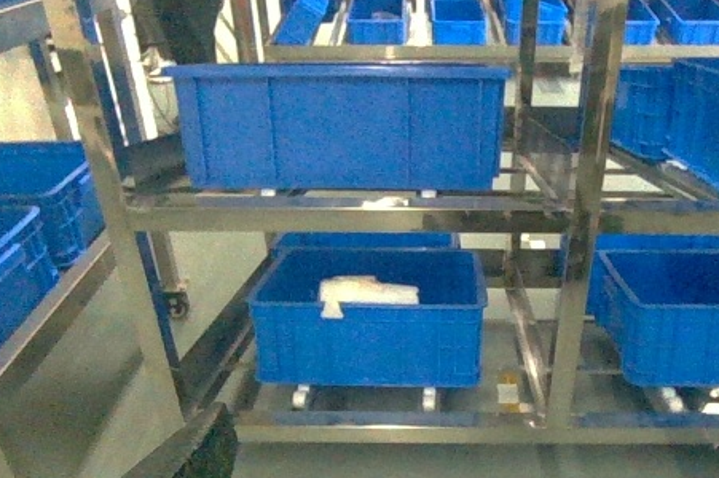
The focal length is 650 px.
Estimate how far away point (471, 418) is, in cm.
112.5
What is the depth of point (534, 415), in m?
1.122
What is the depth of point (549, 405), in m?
1.073
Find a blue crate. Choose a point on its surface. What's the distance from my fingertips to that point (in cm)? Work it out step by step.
Where the fingertips would meet: at (506, 411), depth ≈ 10.0 cm
Blue crate: at (424, 344), depth ≈ 115.0 cm
Ahead = object depth - fingertip depth = 115.0 - 10.0 = 105.0 cm
Right of the fingertips ≈ -5.4 cm
Down from the fingertips ≈ 11.8 cm
Total distance = √(ahead² + right² + down²) = √(105.0² + (-5.4)² + 11.8²) = 105.8 cm
